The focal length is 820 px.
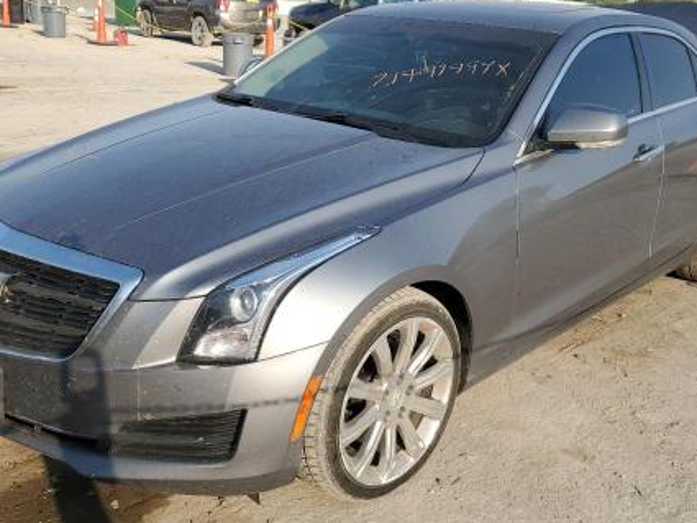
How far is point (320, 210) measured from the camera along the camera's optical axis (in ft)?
8.80

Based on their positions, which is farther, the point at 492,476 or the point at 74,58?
the point at 74,58

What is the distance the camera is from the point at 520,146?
3.20 m

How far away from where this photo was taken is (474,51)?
370 cm

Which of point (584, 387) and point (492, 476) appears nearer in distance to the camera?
point (492, 476)

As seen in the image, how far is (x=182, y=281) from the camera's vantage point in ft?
7.92

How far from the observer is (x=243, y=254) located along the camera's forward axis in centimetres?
249

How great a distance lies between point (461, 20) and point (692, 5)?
230 inches

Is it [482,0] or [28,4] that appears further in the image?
[28,4]

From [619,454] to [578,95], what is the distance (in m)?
1.53

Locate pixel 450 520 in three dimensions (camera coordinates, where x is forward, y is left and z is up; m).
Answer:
(2.84, -0.35, -0.88)

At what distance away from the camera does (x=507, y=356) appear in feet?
10.9

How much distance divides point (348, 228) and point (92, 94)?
10.1 metres

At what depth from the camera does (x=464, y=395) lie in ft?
12.1

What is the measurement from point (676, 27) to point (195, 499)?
3623mm

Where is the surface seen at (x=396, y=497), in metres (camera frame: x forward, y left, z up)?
(2.97, -0.17, -0.84)

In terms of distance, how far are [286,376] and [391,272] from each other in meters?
0.48

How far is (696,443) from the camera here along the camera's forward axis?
3.34 metres

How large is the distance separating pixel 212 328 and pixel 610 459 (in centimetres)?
174

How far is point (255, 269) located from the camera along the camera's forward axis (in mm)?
2450

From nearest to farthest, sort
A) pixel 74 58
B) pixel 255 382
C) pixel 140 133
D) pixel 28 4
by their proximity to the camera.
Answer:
pixel 255 382, pixel 140 133, pixel 74 58, pixel 28 4

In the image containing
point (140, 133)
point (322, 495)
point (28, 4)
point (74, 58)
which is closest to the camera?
point (322, 495)

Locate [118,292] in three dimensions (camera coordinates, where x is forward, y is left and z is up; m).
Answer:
(2.41, 0.66, -0.09)
